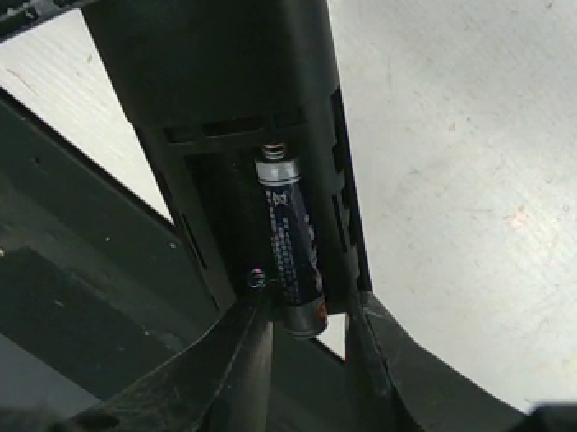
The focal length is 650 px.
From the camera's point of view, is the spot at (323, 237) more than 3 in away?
yes
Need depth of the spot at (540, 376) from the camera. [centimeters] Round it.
34 cm
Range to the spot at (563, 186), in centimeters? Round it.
29 cm
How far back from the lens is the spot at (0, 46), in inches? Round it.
11 in
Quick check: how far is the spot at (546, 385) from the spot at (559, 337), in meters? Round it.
0.03 m
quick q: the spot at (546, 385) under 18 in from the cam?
yes
